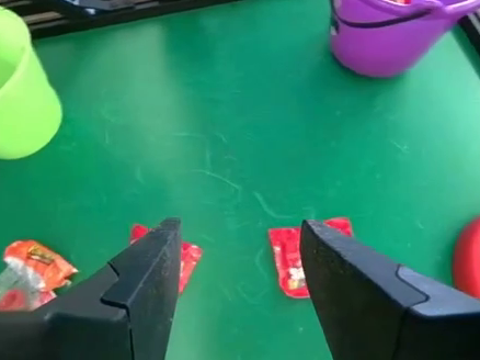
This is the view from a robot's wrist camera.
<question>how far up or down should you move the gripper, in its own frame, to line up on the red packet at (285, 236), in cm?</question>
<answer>down 13.2</answer>
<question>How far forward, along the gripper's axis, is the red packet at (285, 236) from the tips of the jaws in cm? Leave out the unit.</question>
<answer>23.2</answer>
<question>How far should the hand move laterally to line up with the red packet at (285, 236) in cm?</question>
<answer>right 6.1</answer>
